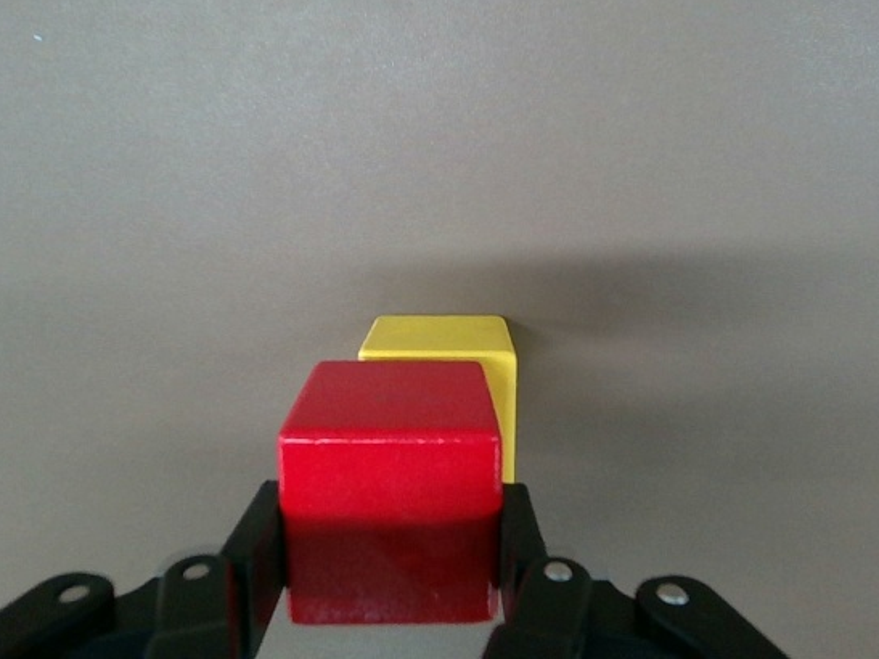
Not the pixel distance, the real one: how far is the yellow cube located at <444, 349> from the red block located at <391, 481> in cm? Roughly 6.5 centimetres.
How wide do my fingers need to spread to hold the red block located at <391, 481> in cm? Roughly 5.0 centimetres.
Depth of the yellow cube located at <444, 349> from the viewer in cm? Roughly 19.8 centimetres.
